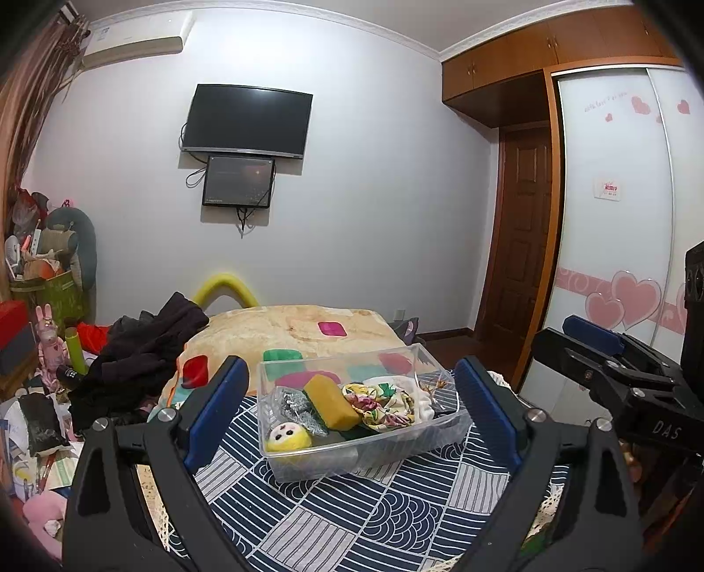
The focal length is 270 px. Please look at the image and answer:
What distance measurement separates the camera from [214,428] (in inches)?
3.13

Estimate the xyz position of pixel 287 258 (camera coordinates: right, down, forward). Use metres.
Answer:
(-0.390, -0.156, 1.613)

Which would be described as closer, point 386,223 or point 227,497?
point 227,497

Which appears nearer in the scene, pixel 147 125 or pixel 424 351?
pixel 424 351

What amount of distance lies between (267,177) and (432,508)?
1540mm

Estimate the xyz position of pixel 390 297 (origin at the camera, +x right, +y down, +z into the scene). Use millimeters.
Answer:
(285, 103, 1995)

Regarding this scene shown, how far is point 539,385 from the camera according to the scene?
45.56 inches

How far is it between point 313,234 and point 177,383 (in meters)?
1.25

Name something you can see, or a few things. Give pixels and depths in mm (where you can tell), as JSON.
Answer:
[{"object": "blue patterned cloth", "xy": [352, 519]}, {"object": "small yellow plush doll", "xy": [288, 440], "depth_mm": 235}, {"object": "wardrobe", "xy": [625, 220]}, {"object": "clear plastic bin", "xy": [365, 453]}, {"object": "yellow sponge", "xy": [332, 403], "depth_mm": 269}]

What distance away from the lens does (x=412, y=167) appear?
179.1 centimetres

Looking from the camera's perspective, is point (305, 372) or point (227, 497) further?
point (305, 372)

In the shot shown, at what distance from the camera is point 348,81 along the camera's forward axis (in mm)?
1442

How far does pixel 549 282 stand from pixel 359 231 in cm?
120.4

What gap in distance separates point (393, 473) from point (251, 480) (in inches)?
6.56

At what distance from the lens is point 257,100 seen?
1.22m

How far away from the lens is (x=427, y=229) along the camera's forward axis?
6.457 ft

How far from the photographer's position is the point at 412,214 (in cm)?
188.5

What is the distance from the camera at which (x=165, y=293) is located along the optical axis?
133.9 centimetres
